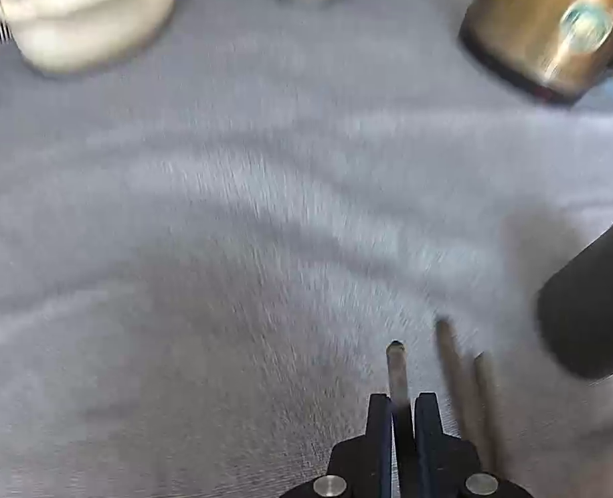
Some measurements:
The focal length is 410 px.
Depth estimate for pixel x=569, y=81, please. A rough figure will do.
around 0.31 meters
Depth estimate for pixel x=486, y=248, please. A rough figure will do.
around 0.23 meters
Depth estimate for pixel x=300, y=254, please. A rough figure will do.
around 0.22 meters
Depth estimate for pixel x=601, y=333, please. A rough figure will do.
around 0.16 meters
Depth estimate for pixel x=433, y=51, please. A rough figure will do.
around 0.35 meters
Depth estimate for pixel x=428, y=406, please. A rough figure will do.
around 0.10 meters
